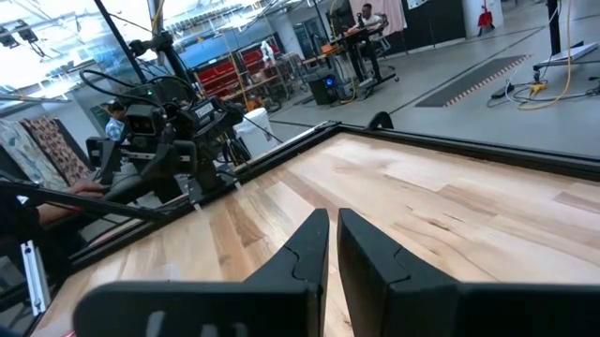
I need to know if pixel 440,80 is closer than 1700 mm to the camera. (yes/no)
No
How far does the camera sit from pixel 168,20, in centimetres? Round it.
472 cm
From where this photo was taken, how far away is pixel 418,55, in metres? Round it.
5.96 m
